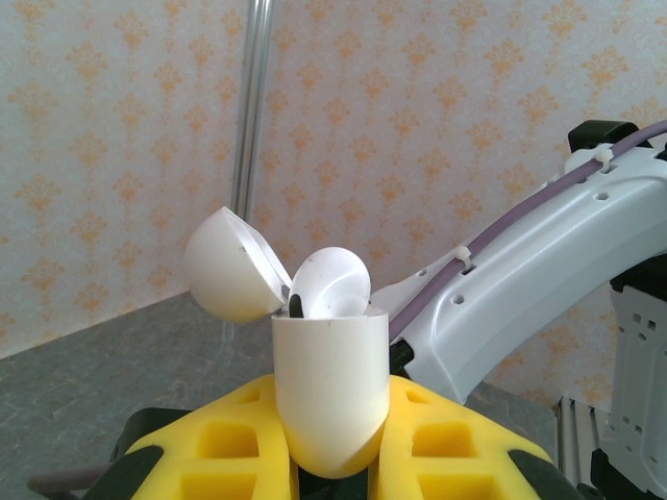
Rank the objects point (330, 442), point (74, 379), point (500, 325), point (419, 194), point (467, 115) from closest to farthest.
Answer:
point (330, 442) → point (500, 325) → point (74, 379) → point (467, 115) → point (419, 194)

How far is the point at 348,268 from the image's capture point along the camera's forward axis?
0.253 ft

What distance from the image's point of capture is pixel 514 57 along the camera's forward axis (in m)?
0.65

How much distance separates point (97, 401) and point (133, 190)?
356 millimetres

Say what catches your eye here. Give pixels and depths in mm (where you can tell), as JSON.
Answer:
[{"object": "lid", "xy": [231, 266]}, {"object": "purple cable", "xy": [490, 234]}, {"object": "white charging case", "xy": [328, 359], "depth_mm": 65}]

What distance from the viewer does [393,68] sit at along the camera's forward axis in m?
0.74

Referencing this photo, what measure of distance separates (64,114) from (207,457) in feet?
2.17

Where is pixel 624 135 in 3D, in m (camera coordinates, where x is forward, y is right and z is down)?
(0.243, 0.177, -0.069)

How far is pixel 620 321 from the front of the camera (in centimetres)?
30.6

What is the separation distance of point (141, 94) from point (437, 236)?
0.57 meters

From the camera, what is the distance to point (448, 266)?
0.703ft

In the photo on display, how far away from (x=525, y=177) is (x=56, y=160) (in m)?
0.72

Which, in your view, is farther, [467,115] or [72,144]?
[467,115]

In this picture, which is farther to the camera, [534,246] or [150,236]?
[150,236]

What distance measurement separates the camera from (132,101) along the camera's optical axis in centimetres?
66.0

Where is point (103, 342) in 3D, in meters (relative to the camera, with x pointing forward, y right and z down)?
(0.638, -0.352, 0.143)

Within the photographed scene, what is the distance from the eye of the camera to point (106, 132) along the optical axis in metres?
0.64

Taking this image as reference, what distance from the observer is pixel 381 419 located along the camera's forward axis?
0.228ft
